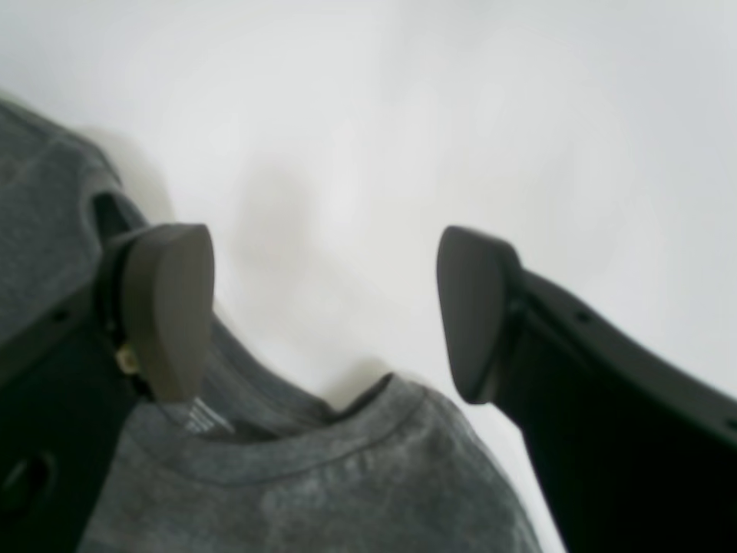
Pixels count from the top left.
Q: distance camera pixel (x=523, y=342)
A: Depth: 8.2 cm.
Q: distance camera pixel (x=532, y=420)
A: Depth: 8.0 cm.
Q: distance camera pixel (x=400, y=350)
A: Depth: 20.8 cm.
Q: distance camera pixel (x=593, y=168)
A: Depth: 22.5 cm.
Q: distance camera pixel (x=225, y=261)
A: Depth: 20.2 cm.
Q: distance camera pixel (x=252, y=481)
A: Depth: 17.1 cm.
